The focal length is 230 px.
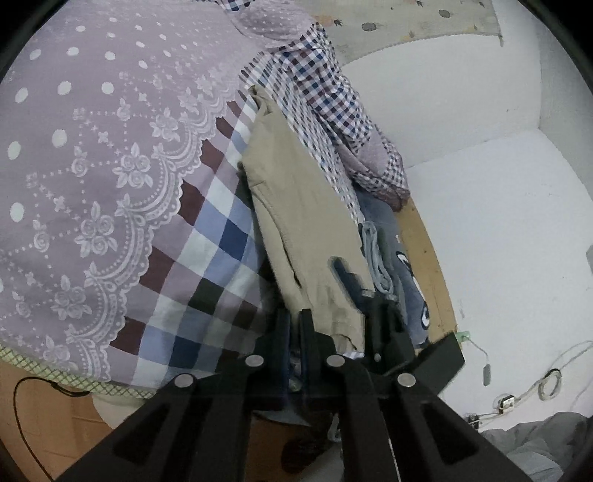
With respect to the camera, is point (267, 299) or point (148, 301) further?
point (267, 299)

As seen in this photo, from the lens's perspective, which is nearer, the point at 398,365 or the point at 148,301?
the point at 148,301

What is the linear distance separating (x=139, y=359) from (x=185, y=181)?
4.65 inches

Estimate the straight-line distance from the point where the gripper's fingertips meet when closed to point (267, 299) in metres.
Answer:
0.071

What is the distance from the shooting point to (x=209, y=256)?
0.151 metres

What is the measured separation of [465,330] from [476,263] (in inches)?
17.54

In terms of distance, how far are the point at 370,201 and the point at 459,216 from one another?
726 millimetres

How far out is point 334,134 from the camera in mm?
921

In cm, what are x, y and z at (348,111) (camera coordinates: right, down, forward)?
(25.1, -64.9, 84.4)

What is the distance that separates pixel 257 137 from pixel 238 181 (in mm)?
68

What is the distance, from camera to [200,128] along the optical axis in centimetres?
14.6

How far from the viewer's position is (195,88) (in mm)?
143

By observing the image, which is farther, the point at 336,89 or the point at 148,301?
the point at 336,89

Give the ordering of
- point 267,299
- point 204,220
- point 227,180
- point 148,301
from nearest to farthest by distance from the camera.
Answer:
point 148,301, point 204,220, point 227,180, point 267,299

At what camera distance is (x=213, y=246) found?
0.152 metres

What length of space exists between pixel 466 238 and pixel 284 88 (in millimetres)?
1450

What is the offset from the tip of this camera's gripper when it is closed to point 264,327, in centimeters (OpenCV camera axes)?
(-2.5, 3.1, 7.0)

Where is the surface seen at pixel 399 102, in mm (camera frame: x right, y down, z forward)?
(742, -1061, 1170)

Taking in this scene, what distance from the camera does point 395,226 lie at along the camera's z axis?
51.94 inches

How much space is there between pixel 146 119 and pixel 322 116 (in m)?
0.940

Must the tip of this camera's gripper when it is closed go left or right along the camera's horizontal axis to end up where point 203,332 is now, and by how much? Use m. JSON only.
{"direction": "left", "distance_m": 0.064}

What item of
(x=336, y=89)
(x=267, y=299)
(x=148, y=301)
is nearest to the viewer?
(x=148, y=301)

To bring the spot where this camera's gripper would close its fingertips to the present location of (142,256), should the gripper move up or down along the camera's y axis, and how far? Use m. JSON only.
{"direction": "up", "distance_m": 0.035}

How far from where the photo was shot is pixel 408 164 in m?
1.658

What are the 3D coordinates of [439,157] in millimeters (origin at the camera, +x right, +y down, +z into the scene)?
(1296, -872, 1551)

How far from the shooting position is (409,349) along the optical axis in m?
0.182

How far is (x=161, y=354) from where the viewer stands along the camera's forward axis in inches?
4.74
